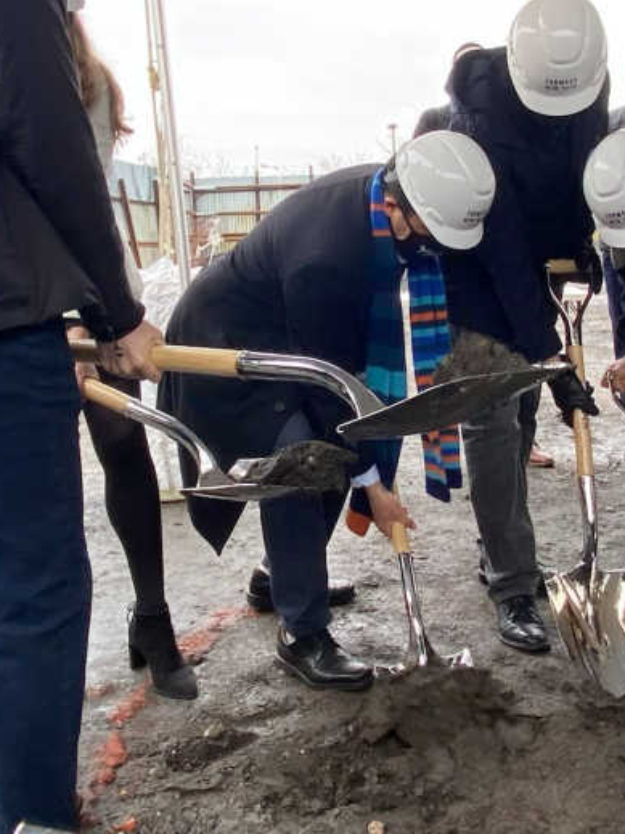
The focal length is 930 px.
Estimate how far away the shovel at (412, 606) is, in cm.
236.5
